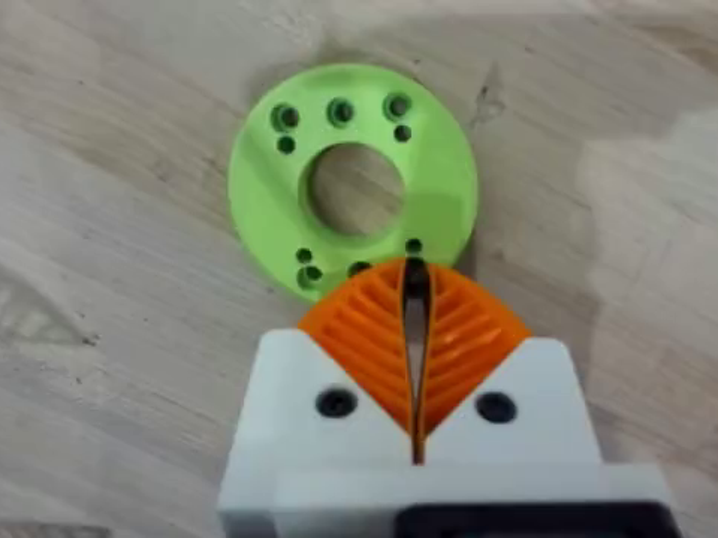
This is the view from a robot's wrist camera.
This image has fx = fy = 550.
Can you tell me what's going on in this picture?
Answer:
A white gripper with orange ribbed fingers is positioned over the edge of a flat, bright green round part with holes in it, resting on a pale wooden surface.
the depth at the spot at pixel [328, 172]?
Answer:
208 millimetres
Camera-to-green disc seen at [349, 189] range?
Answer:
210 millimetres
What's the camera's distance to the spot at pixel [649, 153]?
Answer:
194 millimetres
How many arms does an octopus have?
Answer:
An octopus has eight arms.
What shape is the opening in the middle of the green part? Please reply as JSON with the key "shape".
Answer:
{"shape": "circle"}
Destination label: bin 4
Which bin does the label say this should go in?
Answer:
Bin 4
